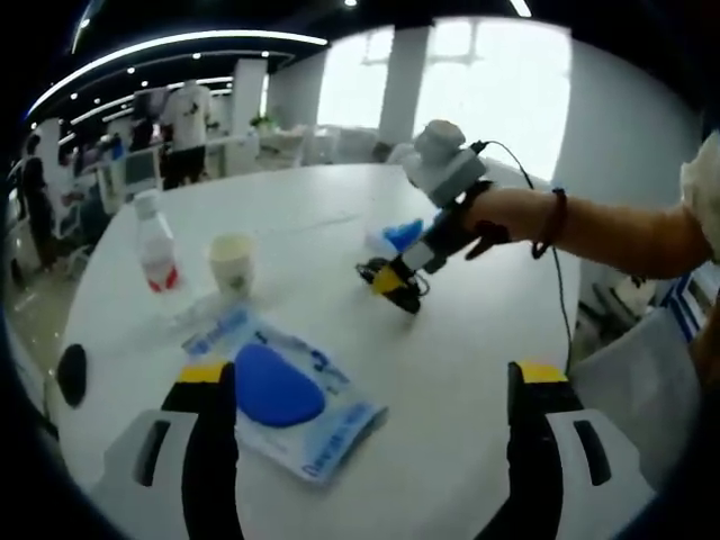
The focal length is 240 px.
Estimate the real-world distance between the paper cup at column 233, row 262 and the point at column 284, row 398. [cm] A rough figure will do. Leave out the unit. 16
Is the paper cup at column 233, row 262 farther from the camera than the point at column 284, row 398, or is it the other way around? paper cup at column 233, row 262
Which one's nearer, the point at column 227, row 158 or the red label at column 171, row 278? red label at column 171, row 278
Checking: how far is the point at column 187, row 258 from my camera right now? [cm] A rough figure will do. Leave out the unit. 35
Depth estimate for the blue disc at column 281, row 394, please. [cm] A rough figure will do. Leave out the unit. 19
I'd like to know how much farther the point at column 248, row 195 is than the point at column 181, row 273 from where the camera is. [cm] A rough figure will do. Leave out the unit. 44
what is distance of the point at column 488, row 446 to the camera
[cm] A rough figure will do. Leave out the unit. 17
